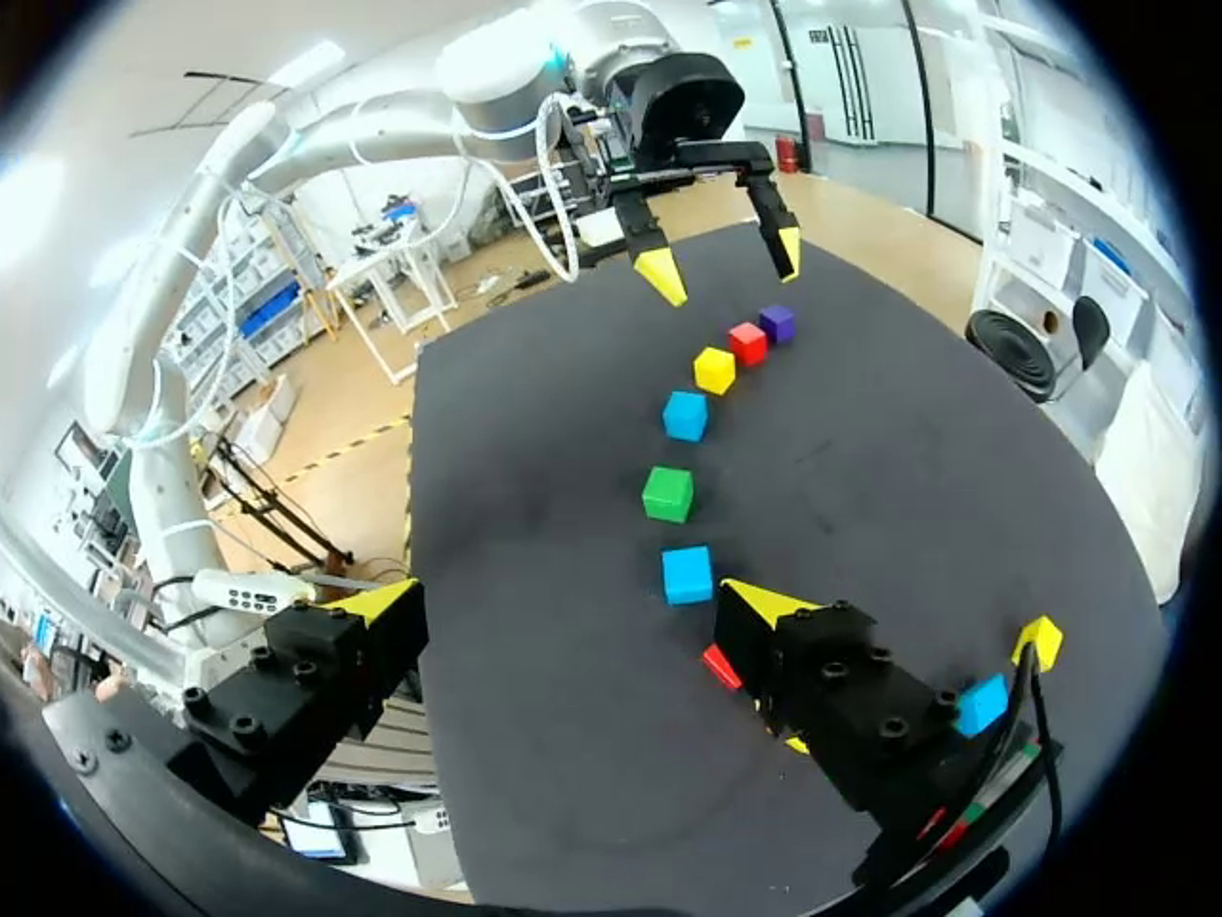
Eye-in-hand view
> Would a 2.7 inches slot accommodate the green cube at (x=669, y=491) widthwise?
Yes
> which one closer to camera, the purple cube at (x=778, y=323) or the green cube at (x=669, y=491)?
The green cube
> Find the depth of the blue cube at (x=690, y=564). Roughly is fine.
10 inches
